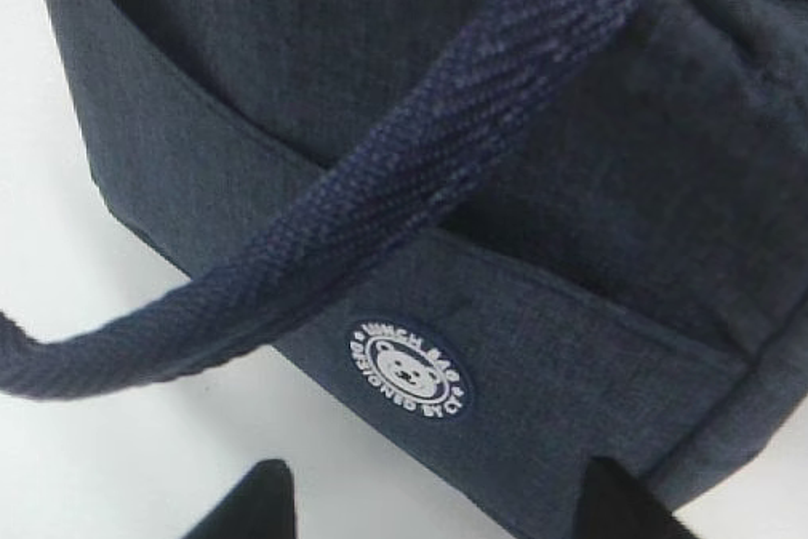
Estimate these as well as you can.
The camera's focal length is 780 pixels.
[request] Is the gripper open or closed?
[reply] The gripper is open, with its two fingers apart.
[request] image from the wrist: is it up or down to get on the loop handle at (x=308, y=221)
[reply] Up.
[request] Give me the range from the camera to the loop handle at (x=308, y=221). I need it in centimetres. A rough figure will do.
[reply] 11cm.
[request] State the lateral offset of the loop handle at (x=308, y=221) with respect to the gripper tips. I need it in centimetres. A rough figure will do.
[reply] Left by 2cm.
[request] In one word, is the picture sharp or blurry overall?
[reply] Blurry
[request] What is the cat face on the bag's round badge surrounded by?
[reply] It's a bear face, surrounded by lettering.
